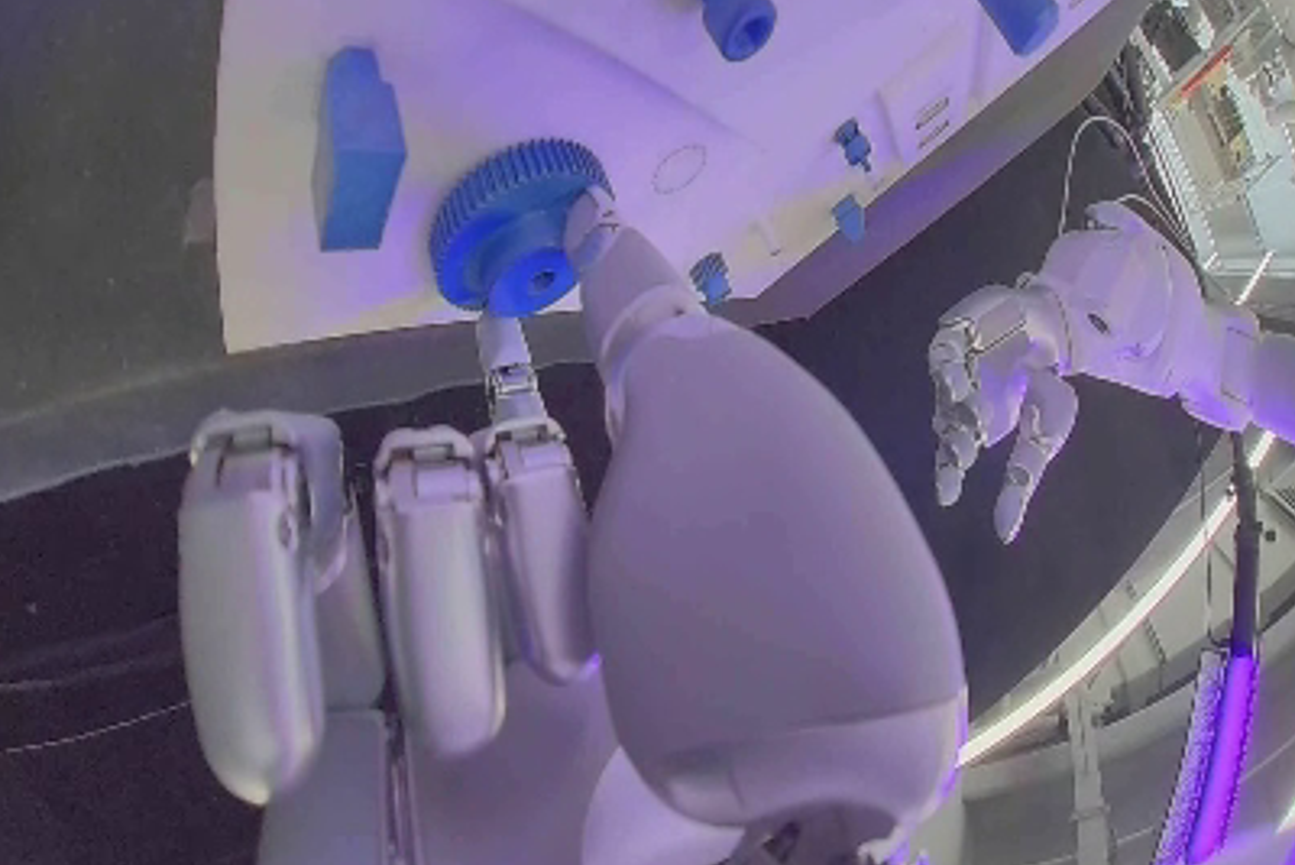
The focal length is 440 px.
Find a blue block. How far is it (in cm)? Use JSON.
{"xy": [357, 144], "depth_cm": 5.8}
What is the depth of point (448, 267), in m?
0.121
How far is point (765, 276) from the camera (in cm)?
37.3
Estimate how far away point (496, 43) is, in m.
0.082
